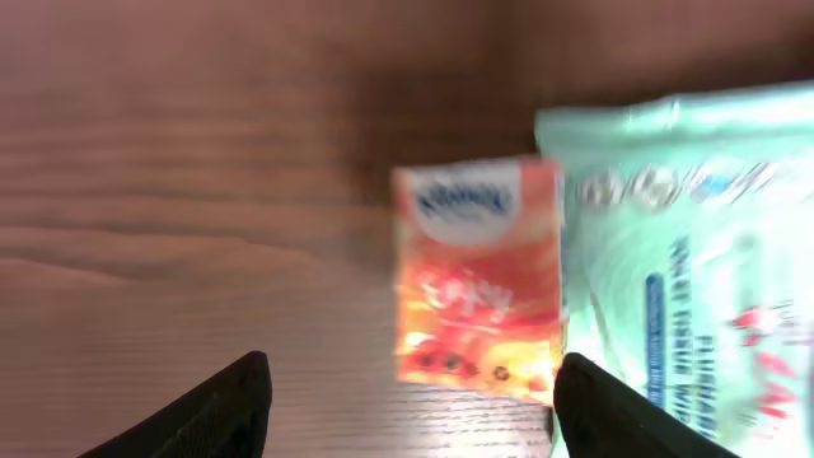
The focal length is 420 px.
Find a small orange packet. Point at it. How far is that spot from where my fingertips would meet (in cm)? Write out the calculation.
Where the fingertips would meet: at (405, 375), depth ≈ 9.5 cm
Small orange packet: at (478, 209), depth ≈ 12.5 cm
Ahead = object depth - fingertip depth = 12.5 - 9.5 = 3.0 cm
Right of the fingertips ≈ 2.2 cm
Down from the fingertips ≈ -4.0 cm
Straight-line distance = sqrt(ahead^2 + right^2 + down^2) = sqrt(3.0^2 + 2.2^2 + (-4.0)^2) = 5.5 cm
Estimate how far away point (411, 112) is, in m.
0.16
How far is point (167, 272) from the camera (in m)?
0.17
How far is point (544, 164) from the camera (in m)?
0.12
